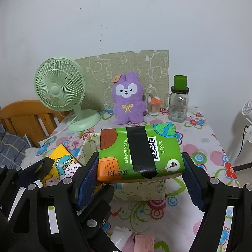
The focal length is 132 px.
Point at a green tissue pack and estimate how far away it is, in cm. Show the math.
Location: (139, 151)
Edge pixels: (98, 158), (179, 149)
Apparent size = sqrt((179 - 98)^2 + (158 - 149)^2) = 81 px
Physical size: about 6.8 cm
Depth = focal length * physical size / apparent size = 132 * 6.8 / 81 = 11.1 cm
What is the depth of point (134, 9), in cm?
41.4
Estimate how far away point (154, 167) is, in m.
0.10
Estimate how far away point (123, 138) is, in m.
0.12
